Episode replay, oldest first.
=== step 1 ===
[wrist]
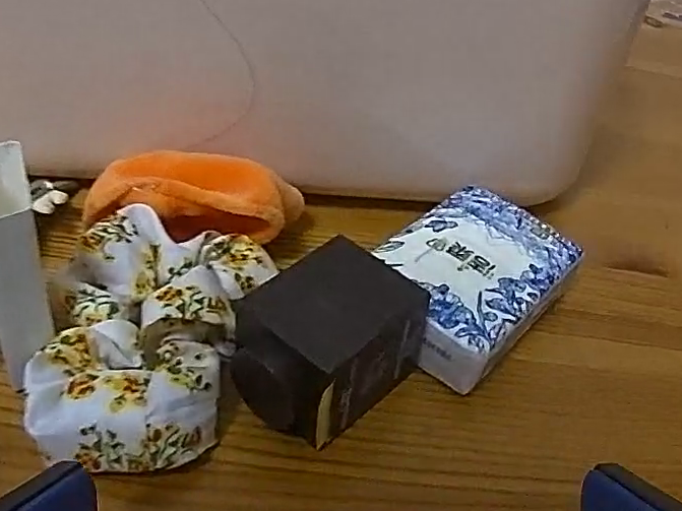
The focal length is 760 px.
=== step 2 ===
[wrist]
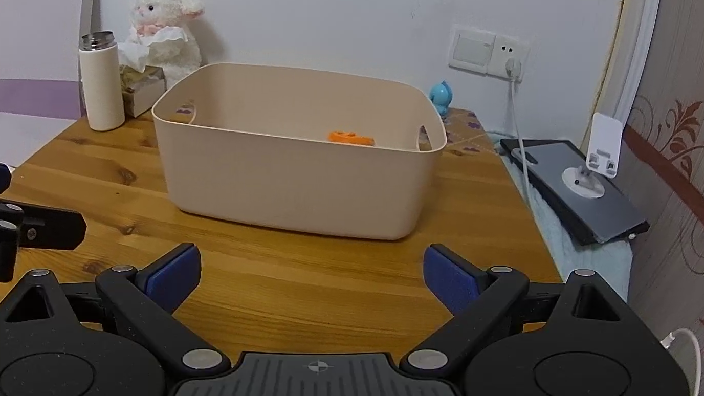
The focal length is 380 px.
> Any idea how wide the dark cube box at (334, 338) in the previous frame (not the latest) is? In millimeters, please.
52 mm.
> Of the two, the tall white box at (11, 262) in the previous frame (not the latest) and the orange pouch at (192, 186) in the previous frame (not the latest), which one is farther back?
The orange pouch.
